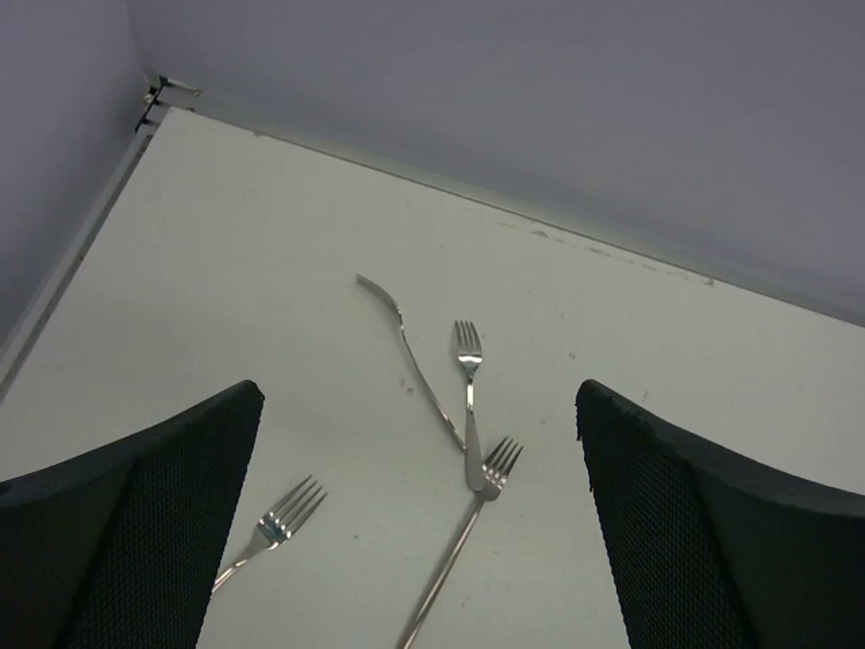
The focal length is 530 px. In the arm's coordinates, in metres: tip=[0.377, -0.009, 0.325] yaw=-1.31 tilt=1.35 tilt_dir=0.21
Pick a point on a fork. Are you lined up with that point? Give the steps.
Fork: pixel (287, 517)
Going straight down, the gripper lands at: (321, 544)
Error right in the picture ≈ -0.029 m
Error up in the picture ≈ 0.019 m
Picture right, in the arm's axes = (cos(yaw), sin(yaw)) = (cos(-1.31), sin(-1.31)) = (0.258, -0.966)
Picture up, in the arm's axes = (-sin(yaw), cos(yaw)) = (0.966, 0.258)
Move = error right * picture right + error up * picture up = -0.029 * (0.258, -0.966) + 0.019 * (0.966, 0.258) = (0.011, 0.033) m
Goal = tip + move = (0.377, -0.009) + (0.011, 0.033) = (0.388, 0.024) m
Distance to move = sqrt(0.011^2 + 0.033^2) = 0.035 m
Lined up (within 0.02 m)? 0.035 >= 0.02, so no
